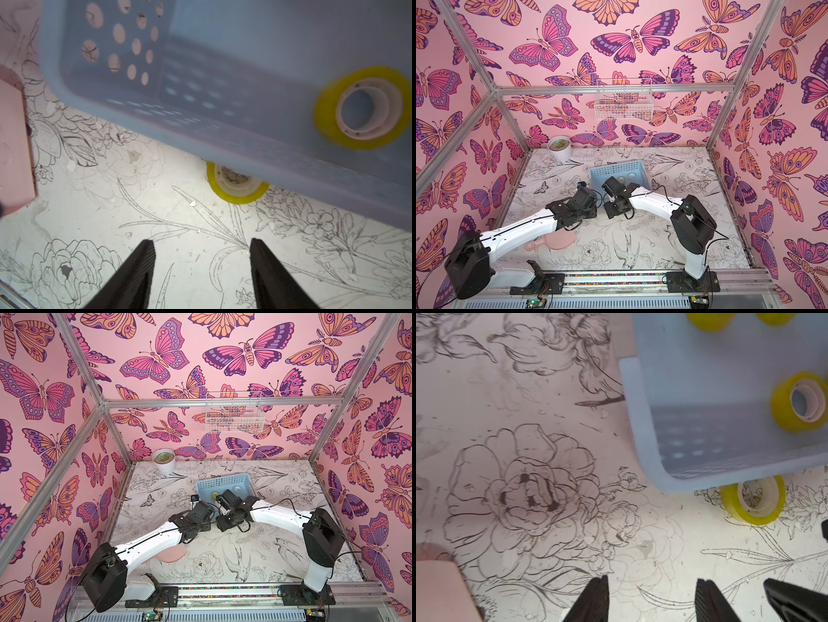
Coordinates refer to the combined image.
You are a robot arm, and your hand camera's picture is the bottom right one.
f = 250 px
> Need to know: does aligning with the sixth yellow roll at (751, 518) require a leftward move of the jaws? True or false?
false
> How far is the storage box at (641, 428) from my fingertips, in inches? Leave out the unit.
2.6
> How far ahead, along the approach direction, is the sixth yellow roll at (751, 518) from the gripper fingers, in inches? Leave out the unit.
3.4
